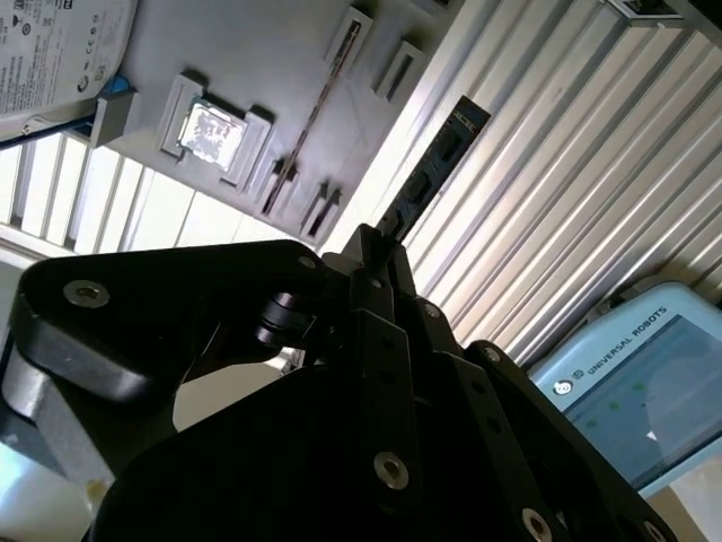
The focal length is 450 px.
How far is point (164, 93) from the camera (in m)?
0.291
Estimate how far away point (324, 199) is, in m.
0.309
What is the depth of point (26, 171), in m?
0.325
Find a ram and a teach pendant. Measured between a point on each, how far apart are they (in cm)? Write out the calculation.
Ram: pixel (434, 171), depth ≈ 12.8 cm
Teach pendant: pixel (632, 384), depth ≈ 39.0 cm
Difference in the image plane ≈ 25.4 cm
Depth difference = 39.0 - 12.8 = 26.2 cm
Straight-line distance = √(difference in the image plane² + depth difference²) = √(25.4² + 26.2²) = 36.5 cm
